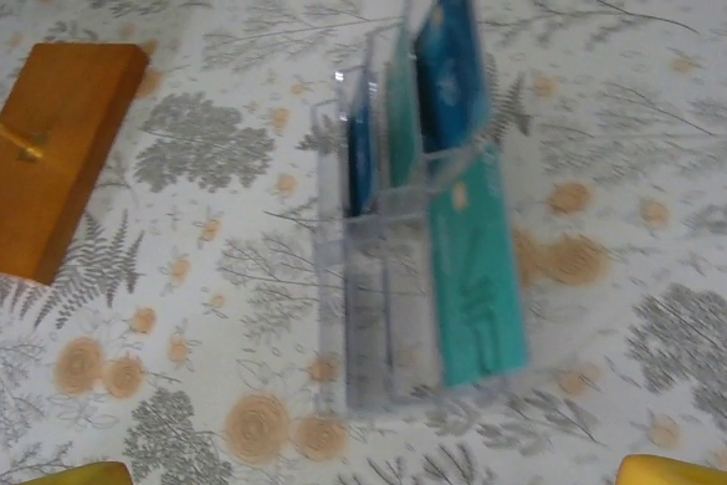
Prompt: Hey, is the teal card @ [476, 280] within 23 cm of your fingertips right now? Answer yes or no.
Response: yes

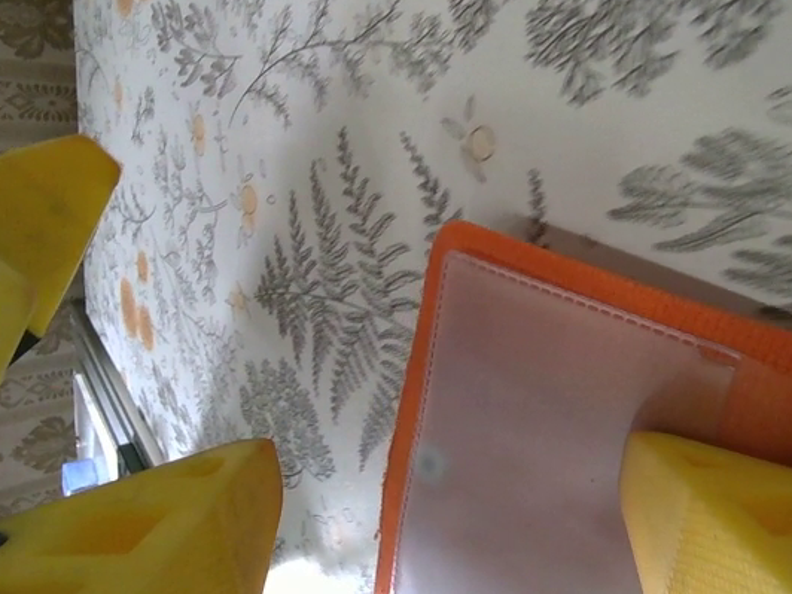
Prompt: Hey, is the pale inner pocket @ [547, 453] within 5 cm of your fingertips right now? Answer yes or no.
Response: yes

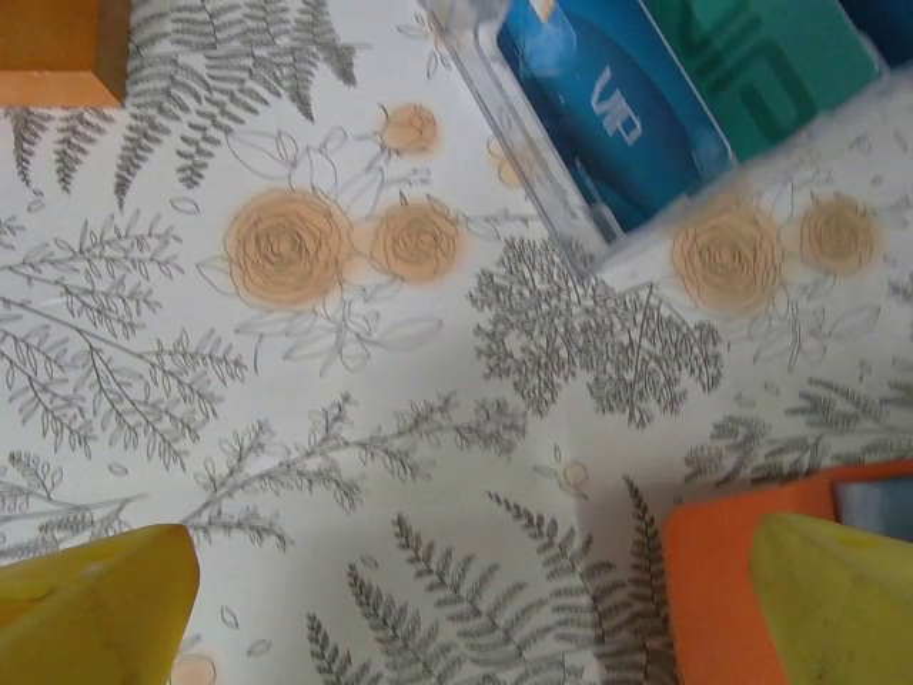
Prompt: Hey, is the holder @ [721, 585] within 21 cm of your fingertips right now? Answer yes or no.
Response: yes

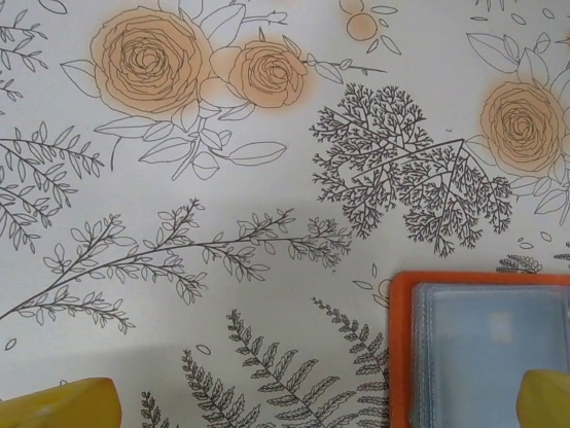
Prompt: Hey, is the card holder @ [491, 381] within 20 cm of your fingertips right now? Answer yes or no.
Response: yes

